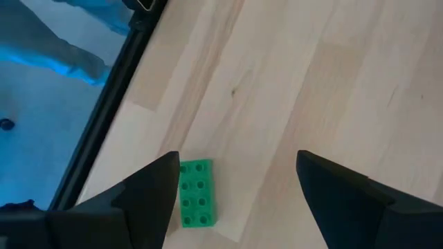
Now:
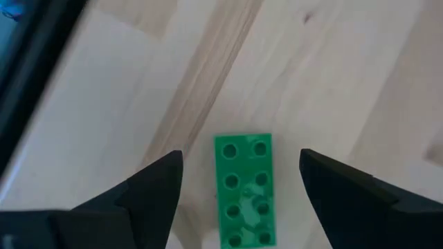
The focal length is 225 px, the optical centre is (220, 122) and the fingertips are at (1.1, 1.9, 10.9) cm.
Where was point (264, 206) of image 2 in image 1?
[202, 200]
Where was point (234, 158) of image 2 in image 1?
[185, 173]
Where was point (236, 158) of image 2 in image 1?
[186, 173]
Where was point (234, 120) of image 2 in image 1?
[193, 152]
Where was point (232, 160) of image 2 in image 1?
[184, 174]
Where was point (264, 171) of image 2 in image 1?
[202, 180]
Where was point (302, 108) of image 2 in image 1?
[233, 143]
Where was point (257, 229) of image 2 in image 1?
[199, 214]
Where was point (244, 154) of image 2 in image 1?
[190, 171]
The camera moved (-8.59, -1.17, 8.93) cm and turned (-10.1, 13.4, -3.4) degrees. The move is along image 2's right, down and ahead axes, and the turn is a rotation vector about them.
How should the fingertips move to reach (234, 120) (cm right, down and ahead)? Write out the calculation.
Same point in image 1: (193, 152)
Lens distortion: small
Corrected for the turn = (193, 152) rotated by (10.1, -13.4, 3.4) degrees = (137, 109)
Disparity in x = 137 − 234 = -97 px
Pixels from centre = 137 − 220 = -83 px
Depth = (focal length × move right − pixels from centre × move ahead) / disparity = (225 × (-8.59) − (-83) × 8.93) / (-97) = (-1932.75 − (-741.19)) / (-97) = -1191.56 / (-97) = 12.3 cm
Right of the camera = (x − centre x) × depth / focal length = (234 − 220) × 12.3 / 225 = 0.8 cm
Down from the camera = (y − centre y) × depth / focal length = (120 − 122) × 12.3 / 225 = -0.1 cm
From the fingertips = (right, down, depth) − fingertips = (0.8, -0.1, 12.3) − (1.1, 1.9, 10.9) = (-0.3, -2.0, 1.4) cm
Is that point where the fingertips would close? no
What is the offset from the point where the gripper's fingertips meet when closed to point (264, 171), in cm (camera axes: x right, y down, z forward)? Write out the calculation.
Same point in image 1: (202, 180)
Lens distortion: small
Corrected for the turn = (202, 180) rotated by (10.1, -13.4, 3.4) degrees = (146, 138)
Disparity in x = 146 − 264 = -118 px
Pixels from centre = 146 − 220 = -74 px
Depth = (focal length × move right − pixels from centre × move ahead) / disparity = (225 × (-8.59) − (-74) × 8.93) / (-118) = (-1932.75 − (-660.82)) / (-118) = -1271.93 / (-118) = 10.8 cm
Right of the camera = (x − centre x) × depth / focal length = (264 − 220) × 10.8 / 225 = 2.1 cm
Down from the camera = (y − centre y) × depth / focal length = (171 − 122) × 10.8 / 225 = 2.4 cm
From the fingertips = (right, down, depth) − fingertips = (2.1, 2.4, 10.8) − (1.1, 1.9, 10.9) = (1.0, 0.5, -0.1) cm
Is that point where the fingertips would close? yes
